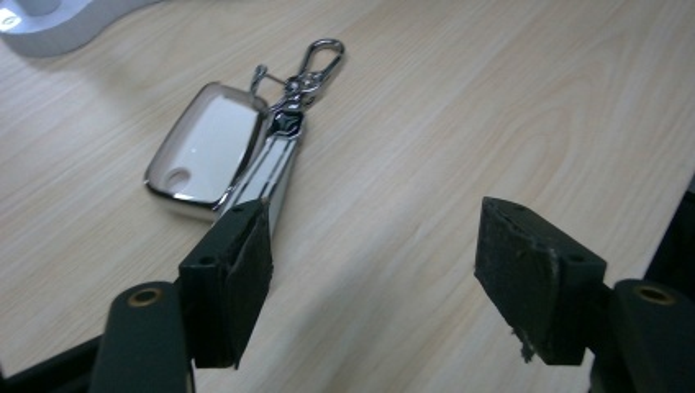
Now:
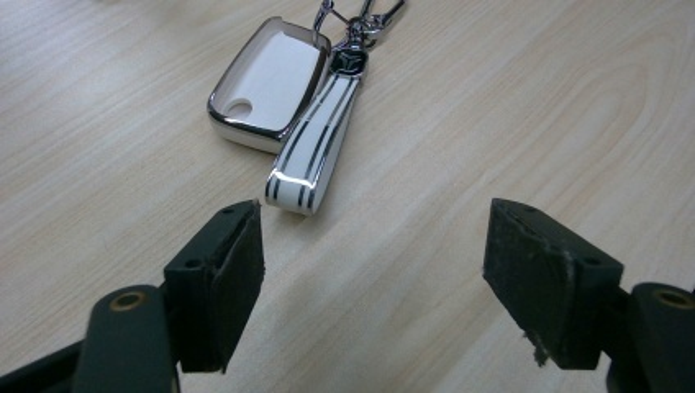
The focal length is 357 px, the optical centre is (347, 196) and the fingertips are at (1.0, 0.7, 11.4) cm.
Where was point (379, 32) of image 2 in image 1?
[317, 89]
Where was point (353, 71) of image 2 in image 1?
[290, 132]
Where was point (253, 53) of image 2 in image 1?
[192, 119]
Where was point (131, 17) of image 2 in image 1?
[74, 84]
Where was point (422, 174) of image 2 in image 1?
[359, 232]
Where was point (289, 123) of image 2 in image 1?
[225, 191]
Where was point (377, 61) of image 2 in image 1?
[316, 118]
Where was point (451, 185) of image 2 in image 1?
[387, 244]
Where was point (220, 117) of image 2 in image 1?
[157, 190]
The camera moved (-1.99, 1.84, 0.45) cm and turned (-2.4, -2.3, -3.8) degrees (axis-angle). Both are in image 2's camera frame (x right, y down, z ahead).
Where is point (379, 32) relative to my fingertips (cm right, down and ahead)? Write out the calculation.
In image 1: (317, 89)
Lens distortion: small
Corrected for the turn = (317, 89) rotated by (2.4, 2.3, 3.8) degrees = (339, 71)
Shift in x = 339 - 379 = -40 px
Pixels from centre = 339 - 347 = -8 px
Depth = (focal length · move right - pixels from centre · move ahead) / shift = (357 · (-1.99) - (-8) · 0.45) / (-40) = (-710.43 - (-3.6)) / (-40) = -706.83 / (-40) = 17.7 cm
Right of the camera = (x - centre x) · depth / focal length = (379 - 347) · 17.7 / 357 = 1.6 cm
Down from the camera = (y - centre y) · depth / focal length = (32 - 196) · 17.7 / 357 = -8.1 cm
Offset = (right, down, depth) - fingertips = (1.6, -8.1, 17.7) - (1.0, 0.7, 11.4) = (0.6, -8.8, 6.3) cm
Would the fingertips close on that exact spot? no
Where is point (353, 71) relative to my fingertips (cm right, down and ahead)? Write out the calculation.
In image 1: (290, 132)
Lens distortion: small
Corrected for the turn = (290, 132) rotated by (2.4, 2.3, 3.8) degrees = (309, 114)
Shift in x = 309 - 353 = -44 px
Pixels from centre = 309 - 347 = -38 px
Depth = (focal length · move right - pixels from centre · move ahead) / shift = (357 · (-1.99) - (-38) · 0.45) / (-44) = (-710.43 - (-17.1)) / (-44) = -693.33 / (-44) = 15.8 cm
Right of the camera = (x - centre x) · depth / focal length = (353 - 347) · 15.8 / 357 = 0.3 cm
Down from the camera = (y - centre y) · depth / focal length = (71 - 196) · 15.8 / 357 = -5.5 cm
Offset = (right, down, depth) - fingertips = (0.3, -5.5, 15.8) - (1.0, 0.7, 11.4) = (-0.7, -6.2, 4.4) cm
Would the fingertips close on that exact spot? no
